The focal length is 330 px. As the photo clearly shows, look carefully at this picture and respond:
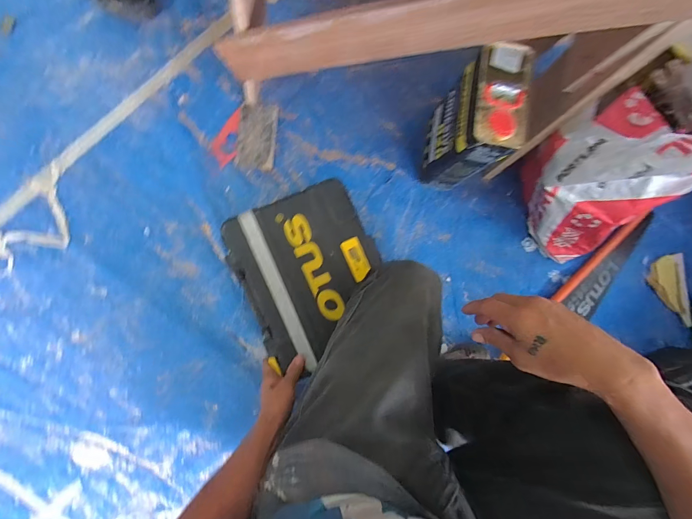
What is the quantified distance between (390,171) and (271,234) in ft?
1.032

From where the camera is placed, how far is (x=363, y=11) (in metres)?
0.445

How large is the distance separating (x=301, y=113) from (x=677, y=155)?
64.2cm

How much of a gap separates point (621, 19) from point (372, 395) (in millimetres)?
552

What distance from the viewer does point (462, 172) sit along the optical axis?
2.173 feet

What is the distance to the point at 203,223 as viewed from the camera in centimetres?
67.2

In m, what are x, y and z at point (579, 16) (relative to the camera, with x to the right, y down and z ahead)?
(0.285, -0.296, 0.413)

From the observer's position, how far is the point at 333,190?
2.036ft

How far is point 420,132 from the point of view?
739 millimetres

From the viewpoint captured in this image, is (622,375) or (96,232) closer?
(622,375)

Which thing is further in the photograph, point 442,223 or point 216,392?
point 442,223

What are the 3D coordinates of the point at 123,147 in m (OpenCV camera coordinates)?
(-0.445, -0.223, 0.652)

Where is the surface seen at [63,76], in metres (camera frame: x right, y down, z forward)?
(-0.556, -0.359, 0.644)

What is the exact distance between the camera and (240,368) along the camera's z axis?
66.2cm

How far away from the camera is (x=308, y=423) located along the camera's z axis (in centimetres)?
42.1

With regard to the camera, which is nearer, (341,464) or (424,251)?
(341,464)

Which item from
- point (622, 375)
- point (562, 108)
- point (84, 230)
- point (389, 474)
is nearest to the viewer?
point (622, 375)

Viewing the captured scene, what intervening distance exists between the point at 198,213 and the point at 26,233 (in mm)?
315

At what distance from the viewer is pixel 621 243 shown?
0.781 m

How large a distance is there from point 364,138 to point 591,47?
1.328ft

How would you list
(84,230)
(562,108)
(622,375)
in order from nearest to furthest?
(622,375) < (562,108) < (84,230)

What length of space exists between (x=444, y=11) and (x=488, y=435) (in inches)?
22.80

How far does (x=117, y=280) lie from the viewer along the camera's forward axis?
0.636 meters
